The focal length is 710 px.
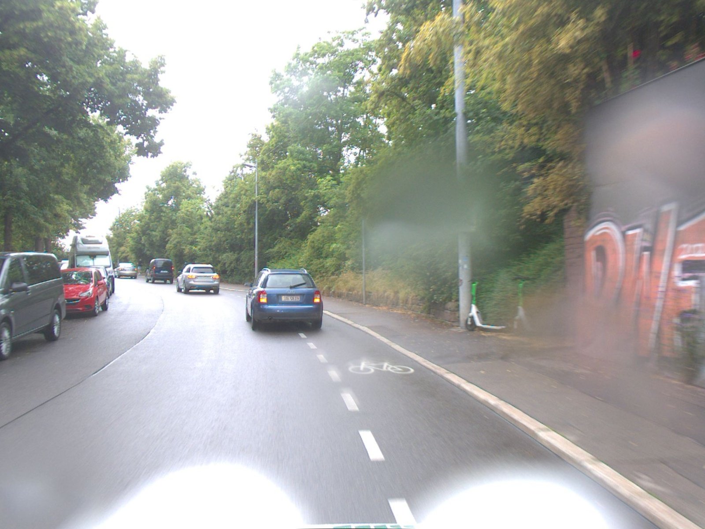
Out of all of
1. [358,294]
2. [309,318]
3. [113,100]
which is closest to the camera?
[309,318]

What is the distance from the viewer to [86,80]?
16018mm

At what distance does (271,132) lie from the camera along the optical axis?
49526 mm

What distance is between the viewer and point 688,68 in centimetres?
858

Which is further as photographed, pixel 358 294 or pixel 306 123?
pixel 306 123

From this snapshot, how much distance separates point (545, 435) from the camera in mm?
6377

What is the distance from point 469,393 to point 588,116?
514 cm

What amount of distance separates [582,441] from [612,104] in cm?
631

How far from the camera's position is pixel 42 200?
24.8 metres

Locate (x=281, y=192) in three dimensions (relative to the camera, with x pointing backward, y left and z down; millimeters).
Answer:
(-45040, 4475, -4348)

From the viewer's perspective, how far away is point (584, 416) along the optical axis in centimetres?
681

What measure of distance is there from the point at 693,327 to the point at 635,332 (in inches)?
53.6

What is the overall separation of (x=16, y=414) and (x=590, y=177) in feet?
28.7

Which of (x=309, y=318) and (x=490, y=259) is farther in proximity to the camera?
(x=490, y=259)

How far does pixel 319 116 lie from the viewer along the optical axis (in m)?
39.3

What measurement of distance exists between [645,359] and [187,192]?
6260 centimetres

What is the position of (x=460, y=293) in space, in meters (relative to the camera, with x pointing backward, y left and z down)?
(-17.32, -2.63, 0.68)

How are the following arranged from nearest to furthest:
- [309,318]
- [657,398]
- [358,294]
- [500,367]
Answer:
[657,398], [500,367], [309,318], [358,294]

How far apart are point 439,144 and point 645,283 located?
353 inches

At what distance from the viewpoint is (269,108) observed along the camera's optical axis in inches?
1607

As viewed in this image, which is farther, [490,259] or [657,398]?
[490,259]

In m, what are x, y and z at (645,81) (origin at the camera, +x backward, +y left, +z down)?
(-11.15, -4.59, -2.73)

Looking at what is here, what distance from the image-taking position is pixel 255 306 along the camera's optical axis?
1743cm
